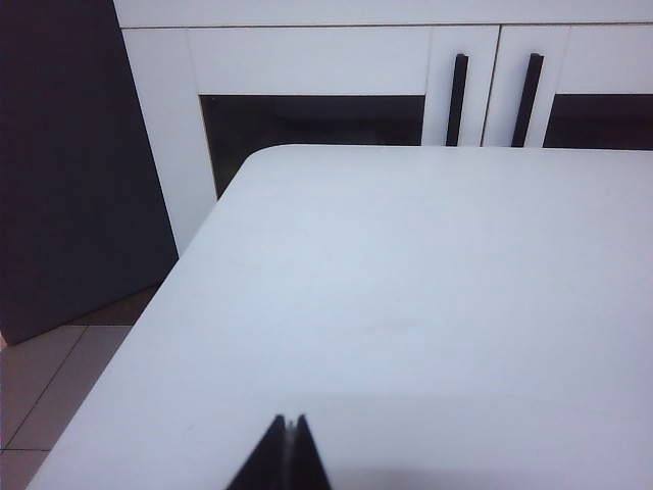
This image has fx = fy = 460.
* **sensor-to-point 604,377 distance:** 236mm.
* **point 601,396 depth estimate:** 227mm.
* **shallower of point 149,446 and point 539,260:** Point 149,446.
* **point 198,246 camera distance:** 346mm.
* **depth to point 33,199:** 1107mm.
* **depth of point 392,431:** 213mm.
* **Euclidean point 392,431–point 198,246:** 203mm.
